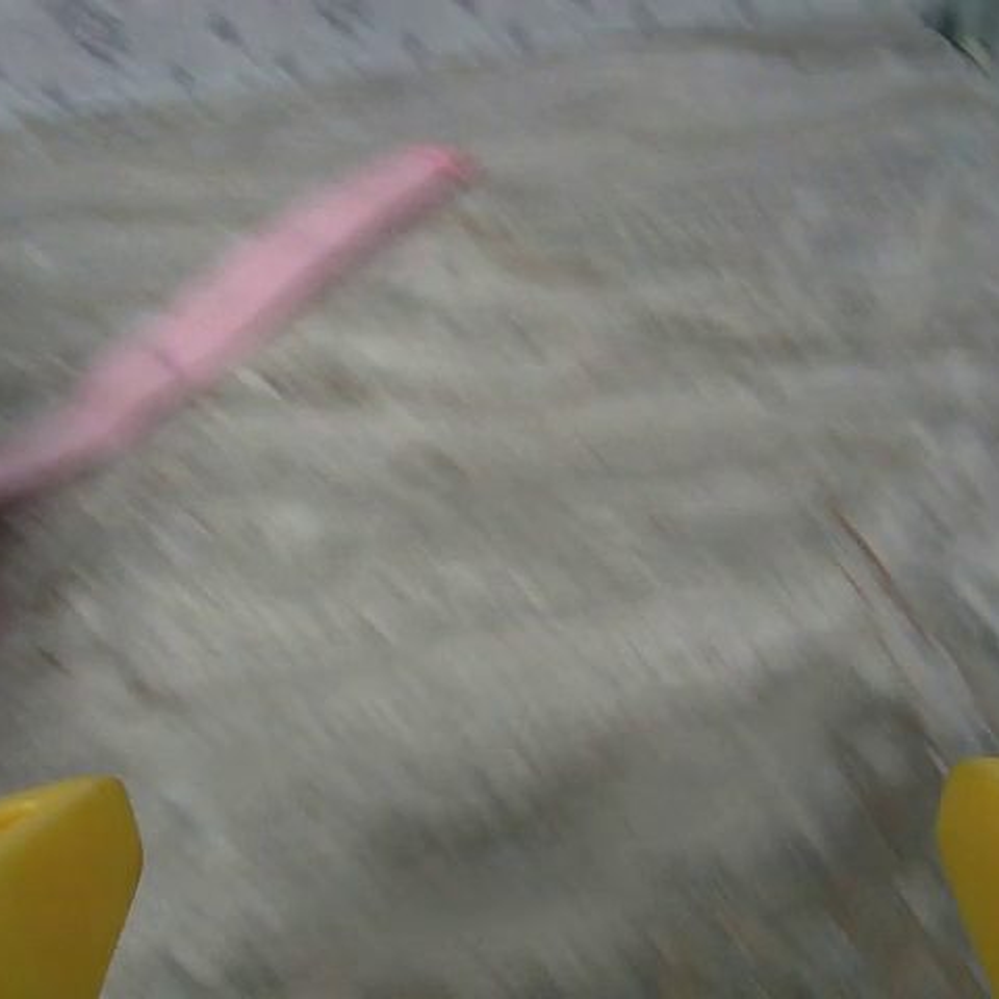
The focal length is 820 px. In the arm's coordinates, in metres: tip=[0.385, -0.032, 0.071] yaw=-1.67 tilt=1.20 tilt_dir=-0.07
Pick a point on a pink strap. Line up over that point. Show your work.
Pink strap: at (213, 321)
Where the gripper would land: (562, 944)
Error right in the picture ≈ -0.103 m
Error up in the picture ≈ 0.179 m
Picture right, in the arm's axes = (cos(yaw), sin(yaw)) = (cos(-1.67), sin(-1.67)) = (-0.099, -0.995)
Picture up, in the arm's axes = (-sin(yaw), cos(yaw)) = (0.995, -0.099)
Move = error right · picture right + error up · picture up = -0.103 · (-0.099, -0.995) + 0.179 · (0.995, -0.099) = (0.188, 0.085) m
Target = tip + move = (0.385, -0.032) + (0.188, 0.085) = (0.573, 0.053) m
Length of the move = √(0.188² + 0.085²) = 0.206 m
Lined up before moving (within 0.02 m)? 0.206 ≥ 0.02, so no
